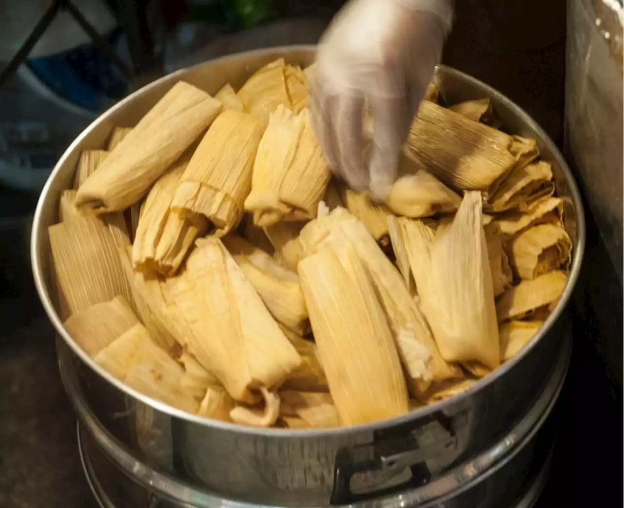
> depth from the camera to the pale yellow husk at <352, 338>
70.1 centimeters
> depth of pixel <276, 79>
85.8 centimeters
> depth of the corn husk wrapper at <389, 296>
73.3 centimeters
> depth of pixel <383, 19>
70.7 centimeters
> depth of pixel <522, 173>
79.1 centimeters
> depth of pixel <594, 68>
71.2 centimeters
